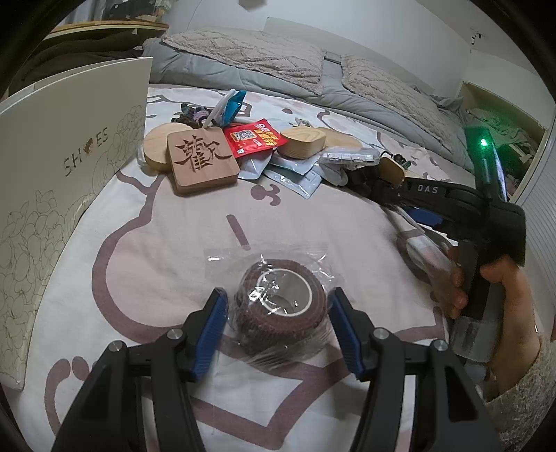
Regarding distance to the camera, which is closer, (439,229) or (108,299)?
(108,299)

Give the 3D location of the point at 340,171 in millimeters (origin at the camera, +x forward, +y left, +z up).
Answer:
(241, -78, 81)

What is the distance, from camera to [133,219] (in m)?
0.141

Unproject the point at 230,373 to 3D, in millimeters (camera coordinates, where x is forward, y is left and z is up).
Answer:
(88, 22, -66)

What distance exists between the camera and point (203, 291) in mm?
117

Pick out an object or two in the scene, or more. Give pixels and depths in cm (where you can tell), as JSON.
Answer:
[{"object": "roll", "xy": [281, 306], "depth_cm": 9.6}, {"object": "carved sign", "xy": [203, 158], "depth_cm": 19.0}, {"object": "red packet", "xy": [254, 139], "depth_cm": 21.8}, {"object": "round wooden lid", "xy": [156, 144], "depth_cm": 19.0}, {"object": "white shoe box", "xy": [70, 156]}, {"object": "bed sheet", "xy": [156, 243], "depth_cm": 13.1}]

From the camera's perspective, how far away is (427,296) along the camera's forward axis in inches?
5.78

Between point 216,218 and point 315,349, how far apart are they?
0.385 feet

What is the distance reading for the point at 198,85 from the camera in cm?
59.4

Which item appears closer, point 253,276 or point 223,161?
point 253,276

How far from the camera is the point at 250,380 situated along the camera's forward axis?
8.7 centimetres

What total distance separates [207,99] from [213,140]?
0.963 ft

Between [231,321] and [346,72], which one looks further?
[346,72]

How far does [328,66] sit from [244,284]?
114.3 centimetres

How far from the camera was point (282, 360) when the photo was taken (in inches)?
3.87

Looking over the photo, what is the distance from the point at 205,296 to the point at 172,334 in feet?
0.140

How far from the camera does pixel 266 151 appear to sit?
0.217m

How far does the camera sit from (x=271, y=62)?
24.08 inches
